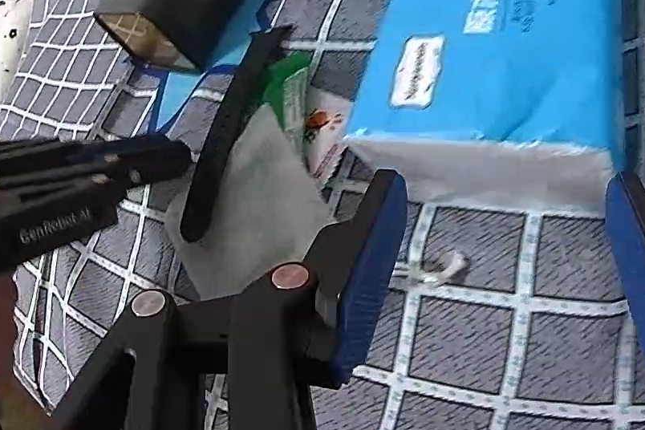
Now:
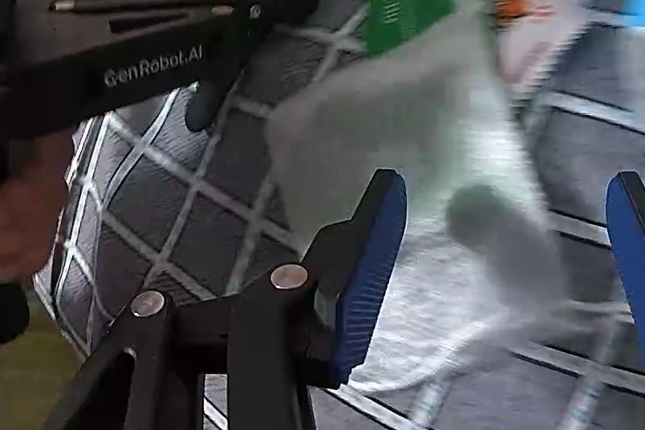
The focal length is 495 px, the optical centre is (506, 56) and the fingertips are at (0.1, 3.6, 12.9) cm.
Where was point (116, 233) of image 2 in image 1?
[77, 322]
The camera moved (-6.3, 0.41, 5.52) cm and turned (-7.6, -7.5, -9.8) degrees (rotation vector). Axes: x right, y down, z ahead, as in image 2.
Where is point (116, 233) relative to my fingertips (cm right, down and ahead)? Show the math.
Same point in image 1: (77, 322)
Lens distortion: too large to triangulate
Depth ≈ 16.0 cm
Right of the camera ≈ -17.5 cm
Down from the camera ≈ 8.0 cm
Offset = (right, down, depth) − fingertips = (-17.5, 8.0, 16.0) − (0.1, 3.6, 12.9) = (-17.6, 4.4, 3.1) cm
Would closing now pinch that exact spot? no
